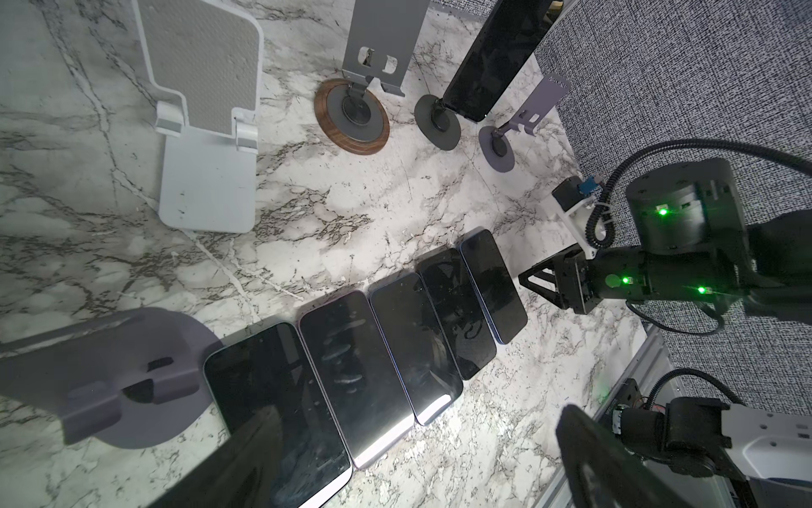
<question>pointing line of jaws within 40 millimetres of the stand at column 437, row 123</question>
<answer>No</answer>
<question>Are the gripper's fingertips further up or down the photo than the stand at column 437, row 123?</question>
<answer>Down</answer>
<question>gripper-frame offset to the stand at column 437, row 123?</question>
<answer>34 millimetres right, 70 millimetres up, 402 millimetres forward</answer>
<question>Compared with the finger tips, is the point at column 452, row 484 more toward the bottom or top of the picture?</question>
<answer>Bottom</answer>
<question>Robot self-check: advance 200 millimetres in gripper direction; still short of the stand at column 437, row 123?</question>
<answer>Yes</answer>
